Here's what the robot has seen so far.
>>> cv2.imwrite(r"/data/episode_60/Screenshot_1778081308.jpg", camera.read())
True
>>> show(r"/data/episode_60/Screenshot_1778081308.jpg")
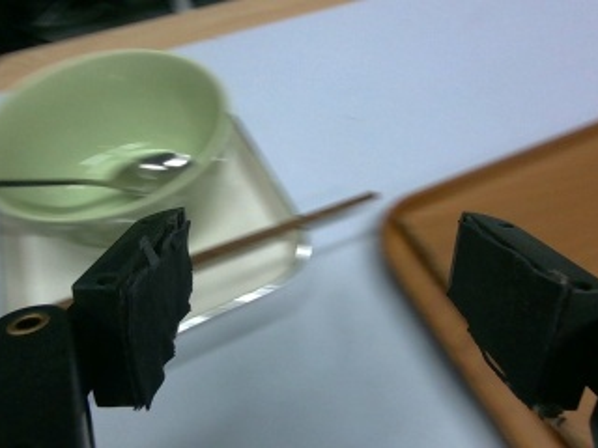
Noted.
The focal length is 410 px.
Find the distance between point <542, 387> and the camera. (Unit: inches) 2.9 in
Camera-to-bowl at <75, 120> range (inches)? 9.0 in
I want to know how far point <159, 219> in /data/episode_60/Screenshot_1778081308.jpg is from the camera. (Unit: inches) 3.5 in
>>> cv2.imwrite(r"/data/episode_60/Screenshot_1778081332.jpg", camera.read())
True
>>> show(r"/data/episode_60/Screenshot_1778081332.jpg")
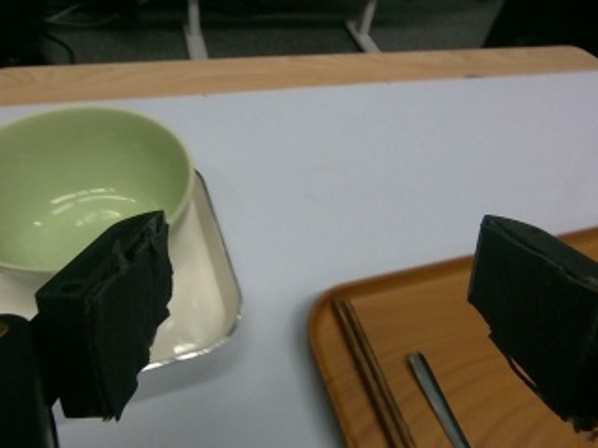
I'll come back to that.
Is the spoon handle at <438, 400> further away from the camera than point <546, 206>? no
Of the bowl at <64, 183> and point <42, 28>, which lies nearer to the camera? the bowl at <64, 183>
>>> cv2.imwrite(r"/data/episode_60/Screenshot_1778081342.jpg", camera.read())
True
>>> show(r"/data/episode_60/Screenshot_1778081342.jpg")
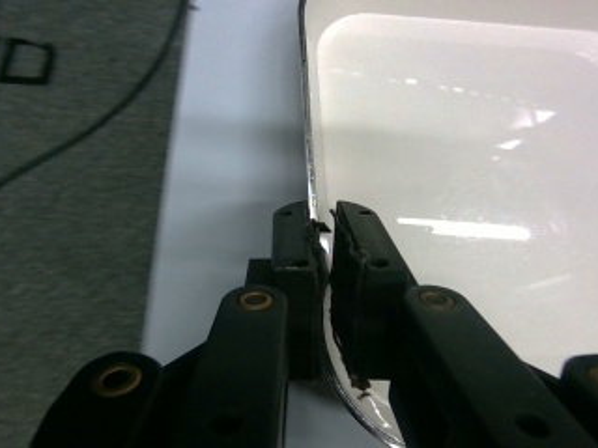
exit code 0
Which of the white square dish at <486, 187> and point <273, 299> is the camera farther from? the white square dish at <486, 187>
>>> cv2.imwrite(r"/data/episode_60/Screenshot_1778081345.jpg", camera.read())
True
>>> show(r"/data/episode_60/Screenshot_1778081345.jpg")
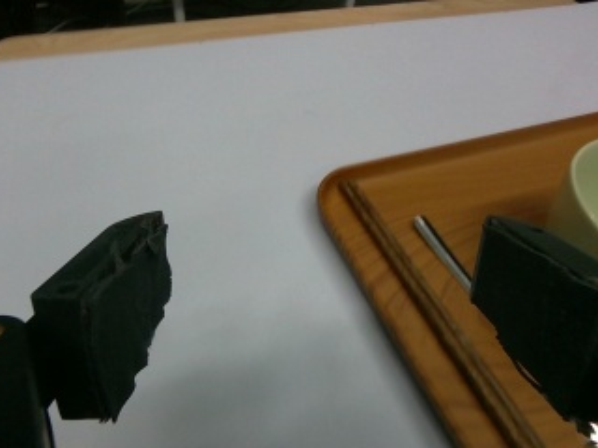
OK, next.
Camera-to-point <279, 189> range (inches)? 10.6 in
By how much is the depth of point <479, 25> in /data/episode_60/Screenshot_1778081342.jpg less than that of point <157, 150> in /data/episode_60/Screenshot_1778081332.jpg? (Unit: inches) 3.6 in
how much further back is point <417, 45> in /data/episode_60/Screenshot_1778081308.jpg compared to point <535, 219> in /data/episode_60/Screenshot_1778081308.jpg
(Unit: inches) 4.3 in
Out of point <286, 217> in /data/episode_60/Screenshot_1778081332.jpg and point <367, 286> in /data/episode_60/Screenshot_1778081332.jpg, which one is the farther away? point <286, 217> in /data/episode_60/Screenshot_1778081332.jpg
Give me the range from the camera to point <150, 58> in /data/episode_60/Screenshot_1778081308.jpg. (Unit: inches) 8.8 in
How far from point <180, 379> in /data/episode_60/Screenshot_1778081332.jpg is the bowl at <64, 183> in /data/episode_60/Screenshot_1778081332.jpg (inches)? 5.7 in
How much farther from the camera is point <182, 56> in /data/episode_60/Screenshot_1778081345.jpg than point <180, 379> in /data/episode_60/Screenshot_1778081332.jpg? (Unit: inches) 6.5 in
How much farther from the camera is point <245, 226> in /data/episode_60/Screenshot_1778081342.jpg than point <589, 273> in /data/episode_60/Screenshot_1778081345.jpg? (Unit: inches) 1.9 in
